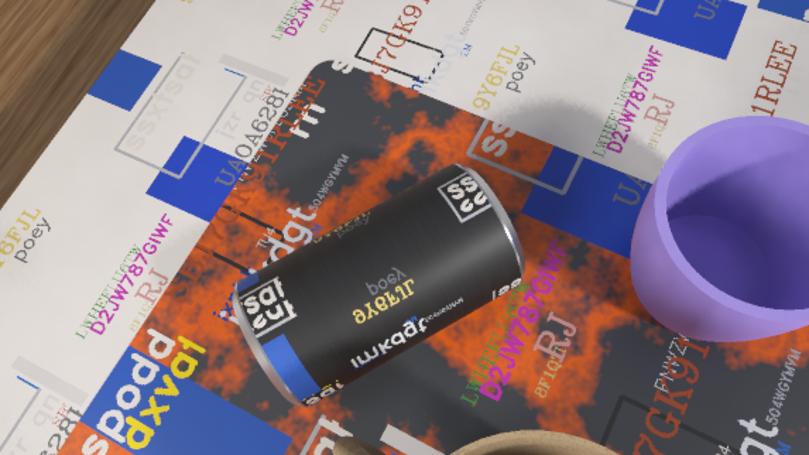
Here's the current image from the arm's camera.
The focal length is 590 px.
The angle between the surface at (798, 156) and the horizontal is 89 degrees.
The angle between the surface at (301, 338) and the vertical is 64 degrees.
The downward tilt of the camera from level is 66 degrees.
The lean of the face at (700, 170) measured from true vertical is 5 degrees.
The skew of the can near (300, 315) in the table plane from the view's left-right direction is 29 degrees.
